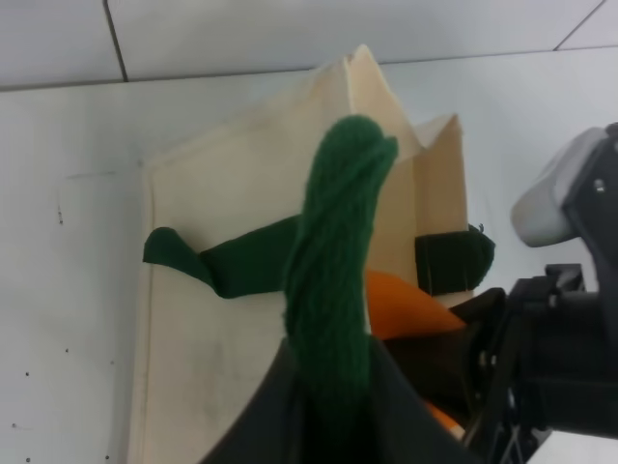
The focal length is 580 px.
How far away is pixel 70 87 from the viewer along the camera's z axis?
0.47 m

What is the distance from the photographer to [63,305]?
17.41 inches

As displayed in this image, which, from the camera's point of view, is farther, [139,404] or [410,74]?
[410,74]

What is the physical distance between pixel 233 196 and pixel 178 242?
53 millimetres

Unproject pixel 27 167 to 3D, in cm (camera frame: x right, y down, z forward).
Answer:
(-22.2, -5.3, 45.8)

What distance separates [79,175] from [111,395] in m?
0.17

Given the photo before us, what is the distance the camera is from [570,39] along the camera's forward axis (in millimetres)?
539

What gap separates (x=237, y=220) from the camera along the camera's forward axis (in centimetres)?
43.4

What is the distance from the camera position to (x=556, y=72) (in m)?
0.55

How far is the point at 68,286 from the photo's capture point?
0.45 m

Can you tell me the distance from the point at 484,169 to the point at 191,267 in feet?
0.89

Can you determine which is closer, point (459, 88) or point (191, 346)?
point (191, 346)

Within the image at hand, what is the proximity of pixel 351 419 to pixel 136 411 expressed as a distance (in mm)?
383

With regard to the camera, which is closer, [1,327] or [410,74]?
[1,327]

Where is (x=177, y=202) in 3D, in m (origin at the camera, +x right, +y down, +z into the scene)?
(-0.109, -0.026, 0.464)

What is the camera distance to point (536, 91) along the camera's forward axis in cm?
54.4

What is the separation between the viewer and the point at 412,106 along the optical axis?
0.52 m

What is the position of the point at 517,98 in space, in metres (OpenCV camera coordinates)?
(0.185, -0.126, 0.540)

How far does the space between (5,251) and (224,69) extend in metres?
0.22

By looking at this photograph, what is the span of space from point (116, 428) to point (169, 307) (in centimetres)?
9.4

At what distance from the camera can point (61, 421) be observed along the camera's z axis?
1.401 feet
